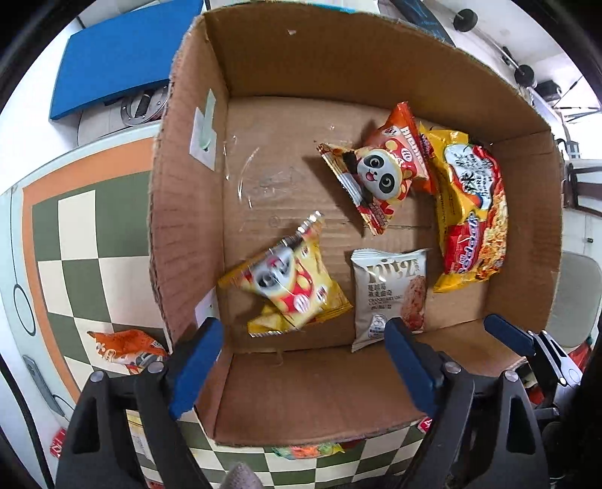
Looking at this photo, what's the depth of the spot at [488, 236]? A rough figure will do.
176 mm
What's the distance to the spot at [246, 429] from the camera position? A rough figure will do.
113 mm
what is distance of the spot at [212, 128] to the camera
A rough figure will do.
131 mm
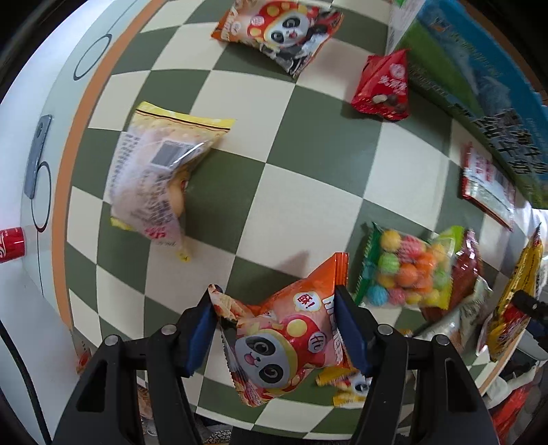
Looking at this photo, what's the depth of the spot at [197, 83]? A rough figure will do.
158 mm
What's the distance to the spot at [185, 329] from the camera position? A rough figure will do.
69 mm
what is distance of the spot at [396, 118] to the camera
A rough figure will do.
150 mm
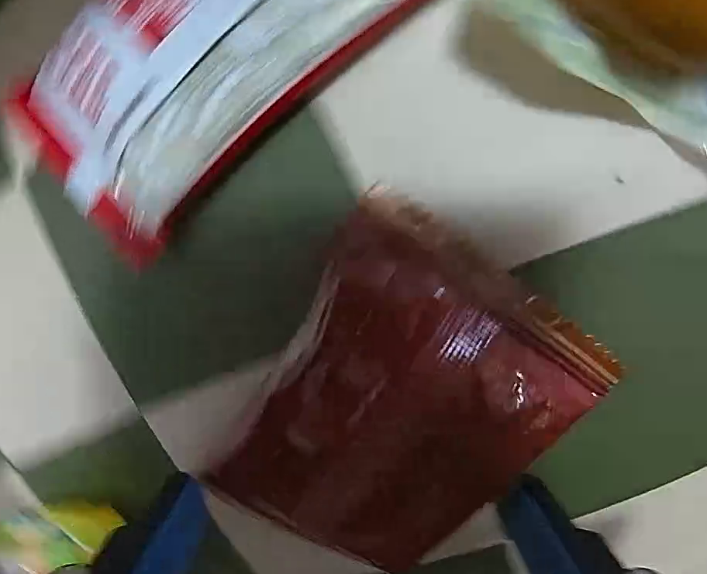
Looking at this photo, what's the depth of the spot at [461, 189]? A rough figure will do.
110 mm
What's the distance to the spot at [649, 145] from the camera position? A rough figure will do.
100 mm
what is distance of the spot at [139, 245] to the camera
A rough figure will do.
118 mm
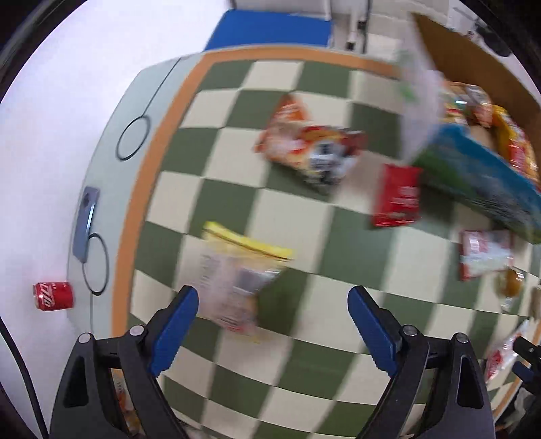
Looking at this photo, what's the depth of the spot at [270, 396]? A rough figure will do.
204 mm
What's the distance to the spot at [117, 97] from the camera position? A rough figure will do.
328 mm
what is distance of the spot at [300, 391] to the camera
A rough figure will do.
198 mm
